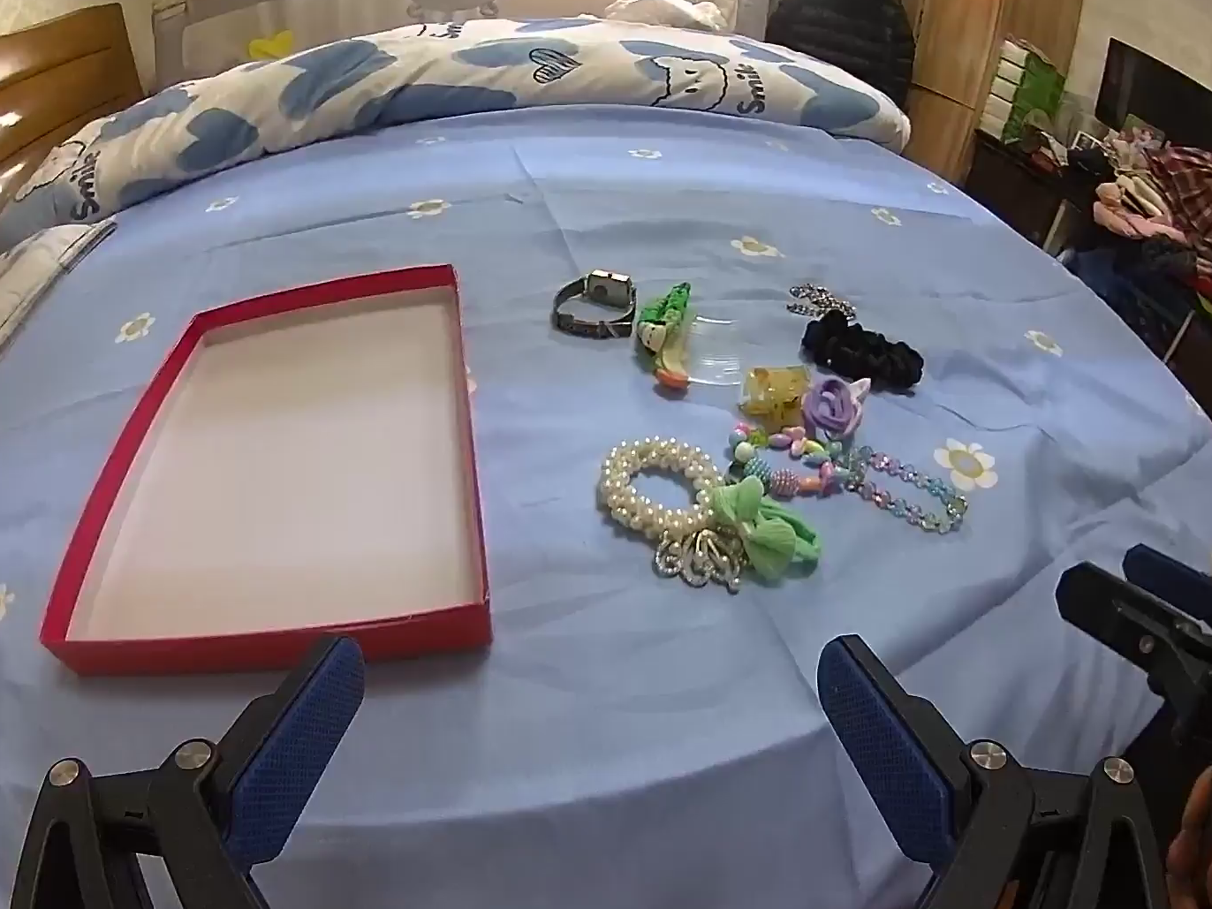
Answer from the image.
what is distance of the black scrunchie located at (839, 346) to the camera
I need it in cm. The black scrunchie located at (839, 346) sits about 33 centimetres away.
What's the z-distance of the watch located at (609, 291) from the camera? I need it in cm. Looks like 38 centimetres.
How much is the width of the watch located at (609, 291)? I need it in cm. I'd say 6 centimetres.
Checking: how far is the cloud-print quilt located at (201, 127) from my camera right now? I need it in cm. The cloud-print quilt located at (201, 127) sits about 58 centimetres away.
